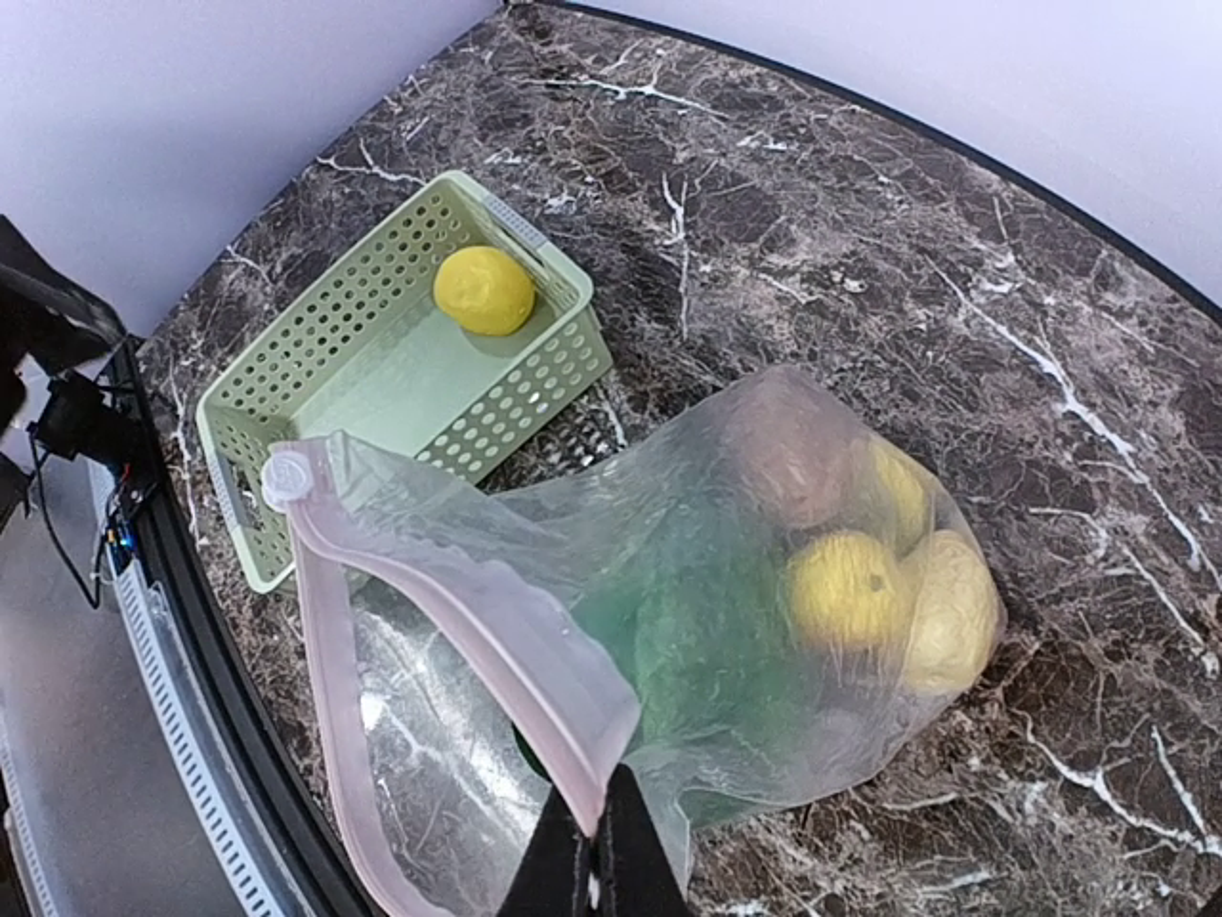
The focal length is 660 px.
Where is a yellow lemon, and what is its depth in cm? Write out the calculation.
Location: (482, 287)
Edge pixels: (459, 324), (510, 258)
Apparent size = sqrt((510 - 459)^2 + (324 - 258)^2) = 83 px
Actual size: about 6.2 cm
Depth = focal length * actual size / apparent size = 660 * 6.2 / 83 = 49.3 cm
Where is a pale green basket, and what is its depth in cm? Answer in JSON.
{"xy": [363, 358], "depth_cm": 54.0}
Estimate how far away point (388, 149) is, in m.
0.67
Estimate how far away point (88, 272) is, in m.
0.64
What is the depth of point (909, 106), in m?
0.47
